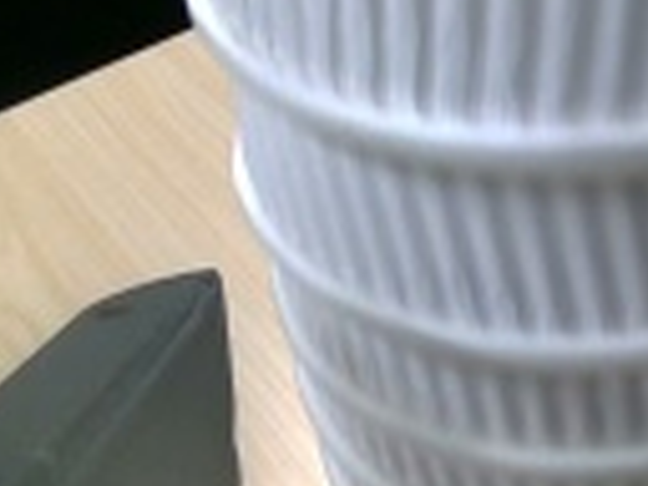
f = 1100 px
[INFO] the point at (215, 205) depth from viewpoint: 21.1 inches
[INFO] the point at (361, 458) vs the point at (367, 159) nearer camera: The point at (367, 159)
[INFO] depth of the point at (372, 205): 3.7 inches
[INFO] the point at (620, 255) depth estimate: 3.5 inches
